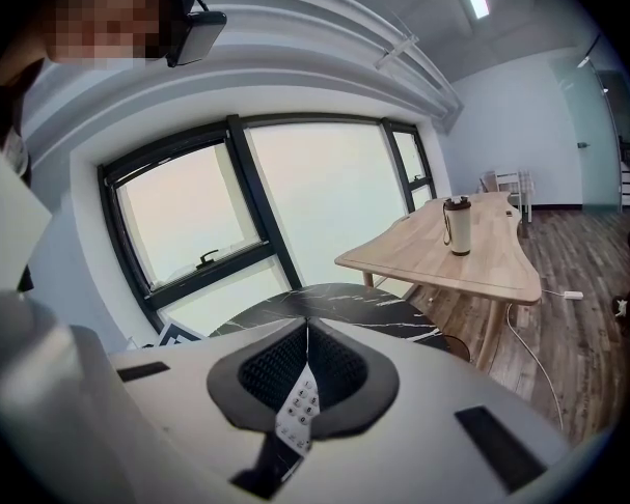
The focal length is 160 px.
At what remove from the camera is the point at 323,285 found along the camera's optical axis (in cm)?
65.1

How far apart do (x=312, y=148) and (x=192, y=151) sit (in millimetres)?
869

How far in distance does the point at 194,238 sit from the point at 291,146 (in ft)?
3.031

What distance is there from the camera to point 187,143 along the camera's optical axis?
2.122 feet

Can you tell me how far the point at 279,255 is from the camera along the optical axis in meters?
0.958

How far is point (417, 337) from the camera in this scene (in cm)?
28.6

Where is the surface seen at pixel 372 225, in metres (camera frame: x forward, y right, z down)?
(1.467, 0.556, -0.254)

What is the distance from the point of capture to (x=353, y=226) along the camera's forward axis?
1.345 m

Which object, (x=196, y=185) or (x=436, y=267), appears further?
(x=196, y=185)

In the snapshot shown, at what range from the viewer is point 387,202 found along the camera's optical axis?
157.9 centimetres

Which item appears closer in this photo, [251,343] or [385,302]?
[251,343]

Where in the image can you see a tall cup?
(456, 223)

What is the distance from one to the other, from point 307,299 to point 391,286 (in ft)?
3.826

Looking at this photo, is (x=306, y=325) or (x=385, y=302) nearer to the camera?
(x=306, y=325)

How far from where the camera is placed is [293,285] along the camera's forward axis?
1.017m

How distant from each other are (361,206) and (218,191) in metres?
1.167

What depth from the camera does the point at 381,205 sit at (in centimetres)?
152.5

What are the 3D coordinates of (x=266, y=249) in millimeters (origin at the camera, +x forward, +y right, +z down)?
(948, -303, -15)

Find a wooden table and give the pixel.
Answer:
[465,258]
